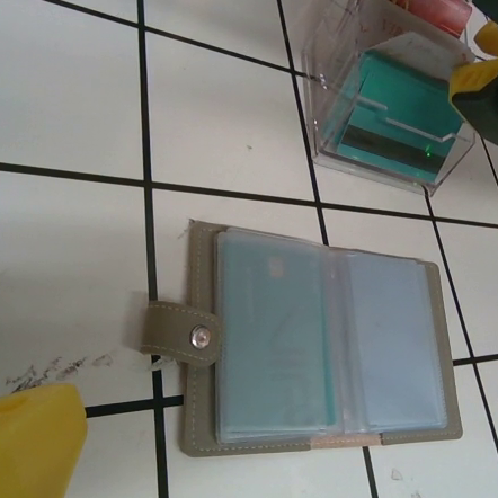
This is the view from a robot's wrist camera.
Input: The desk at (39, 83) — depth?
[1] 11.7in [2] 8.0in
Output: [2]
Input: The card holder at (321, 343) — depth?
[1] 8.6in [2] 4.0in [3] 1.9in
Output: [1]
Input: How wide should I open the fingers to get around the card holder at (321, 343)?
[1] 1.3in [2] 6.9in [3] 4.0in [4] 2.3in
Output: [3]
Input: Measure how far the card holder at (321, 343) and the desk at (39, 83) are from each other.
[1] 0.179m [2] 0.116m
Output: [1]
